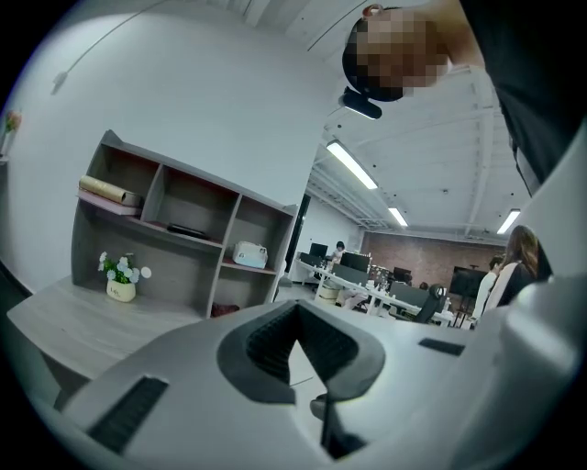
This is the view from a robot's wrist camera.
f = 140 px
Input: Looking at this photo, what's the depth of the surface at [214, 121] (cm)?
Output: 46 centimetres
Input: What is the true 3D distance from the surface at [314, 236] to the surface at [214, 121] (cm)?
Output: 381 centimetres
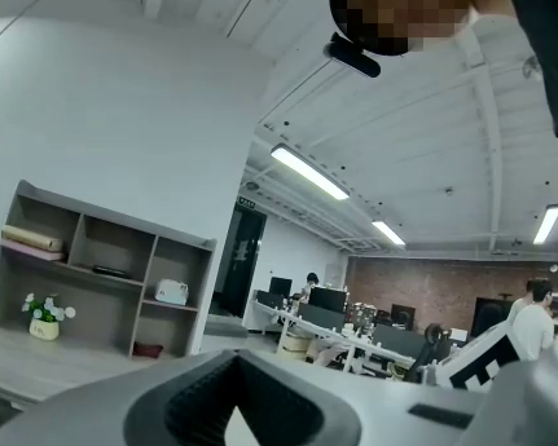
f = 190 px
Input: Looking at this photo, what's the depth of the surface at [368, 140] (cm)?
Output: 209 centimetres
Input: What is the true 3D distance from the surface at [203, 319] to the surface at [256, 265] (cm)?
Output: 315 centimetres
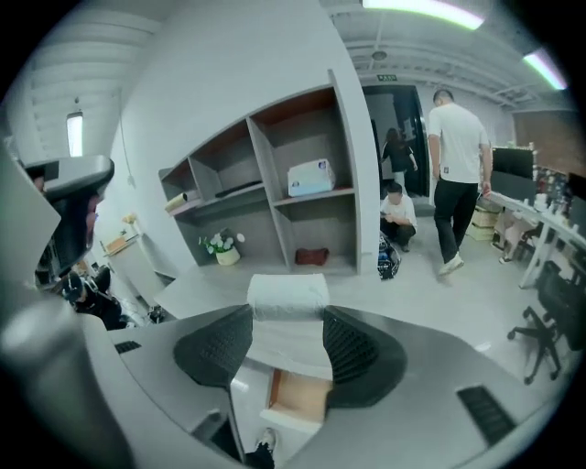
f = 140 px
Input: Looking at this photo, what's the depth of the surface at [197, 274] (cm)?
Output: 64 centimetres
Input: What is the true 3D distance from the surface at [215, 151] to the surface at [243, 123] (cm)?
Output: 24 centimetres
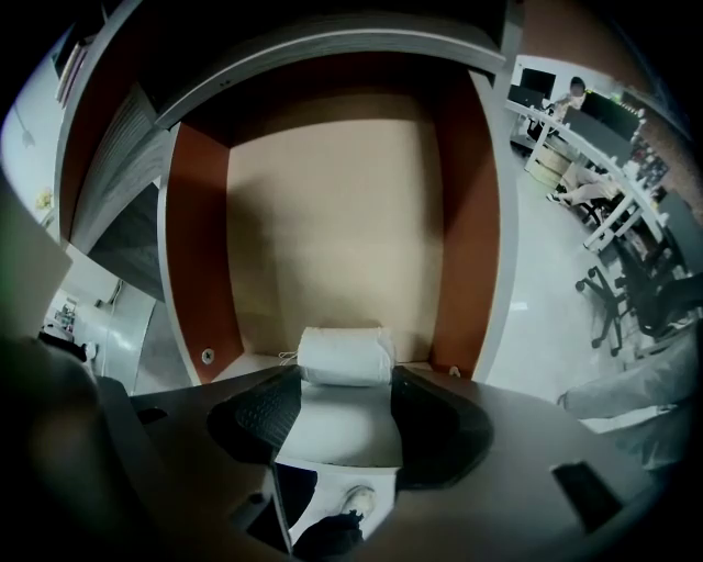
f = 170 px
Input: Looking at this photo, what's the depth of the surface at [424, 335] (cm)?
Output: 14 centimetres
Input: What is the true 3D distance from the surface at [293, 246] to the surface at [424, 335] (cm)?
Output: 14 centimetres
